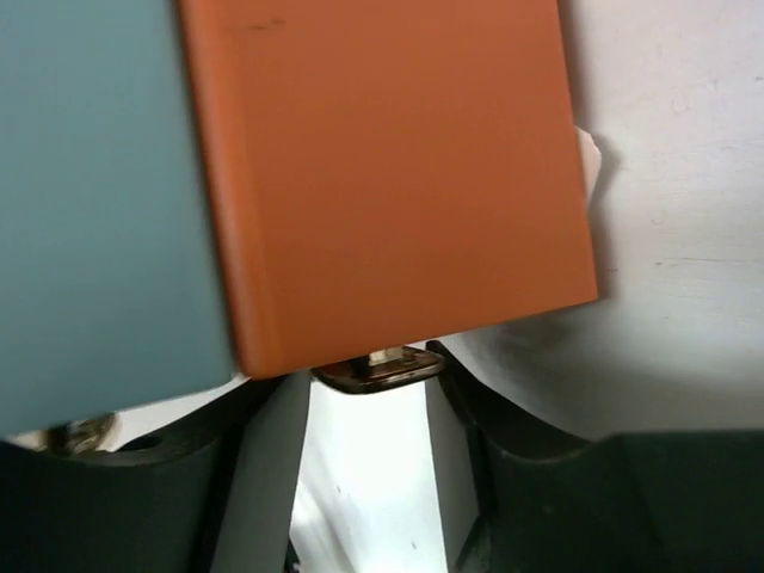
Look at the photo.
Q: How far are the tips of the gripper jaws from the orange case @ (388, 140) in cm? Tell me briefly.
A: 8.6 centimetres from the fingertips.
